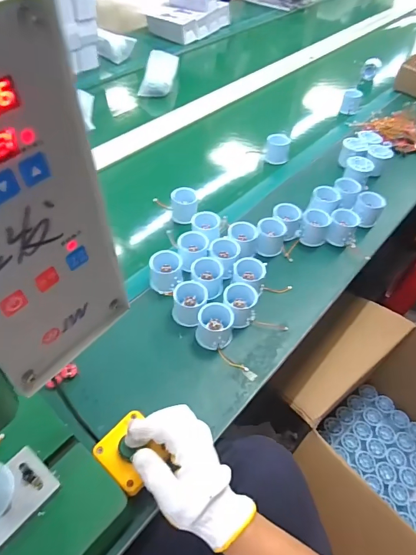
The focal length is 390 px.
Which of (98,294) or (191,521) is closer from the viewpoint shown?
(98,294)

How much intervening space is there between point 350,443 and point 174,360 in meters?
0.83

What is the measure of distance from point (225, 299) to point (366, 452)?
844 mm

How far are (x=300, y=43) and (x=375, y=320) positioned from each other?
1.88 m

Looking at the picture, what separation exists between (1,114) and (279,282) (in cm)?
58.8

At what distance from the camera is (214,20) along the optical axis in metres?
1.61

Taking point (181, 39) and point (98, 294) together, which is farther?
point (181, 39)

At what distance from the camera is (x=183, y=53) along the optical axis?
1565 mm

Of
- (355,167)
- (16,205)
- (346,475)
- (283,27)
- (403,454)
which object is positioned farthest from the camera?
(283,27)

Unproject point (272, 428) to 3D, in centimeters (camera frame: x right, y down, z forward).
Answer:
(21.3, 49.8, 127.4)

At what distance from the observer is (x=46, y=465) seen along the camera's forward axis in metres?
0.42

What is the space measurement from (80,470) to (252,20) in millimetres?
2075

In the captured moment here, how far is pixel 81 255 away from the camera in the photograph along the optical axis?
0.21 m

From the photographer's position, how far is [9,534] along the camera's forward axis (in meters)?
0.37

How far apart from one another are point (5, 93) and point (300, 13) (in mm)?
2411

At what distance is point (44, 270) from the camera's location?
7.48 inches

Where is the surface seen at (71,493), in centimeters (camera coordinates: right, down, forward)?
(-14.3, 22.7, 40.6)

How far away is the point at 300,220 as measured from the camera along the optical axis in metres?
0.74

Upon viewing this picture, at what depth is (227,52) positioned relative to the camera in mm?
1844

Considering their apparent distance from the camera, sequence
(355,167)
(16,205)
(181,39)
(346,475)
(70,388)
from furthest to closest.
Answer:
(181,39), (355,167), (346,475), (70,388), (16,205)

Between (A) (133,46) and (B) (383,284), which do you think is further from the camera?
(B) (383,284)

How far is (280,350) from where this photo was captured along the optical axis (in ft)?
1.97

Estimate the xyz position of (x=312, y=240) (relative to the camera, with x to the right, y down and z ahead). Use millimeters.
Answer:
(203, -72, 756)
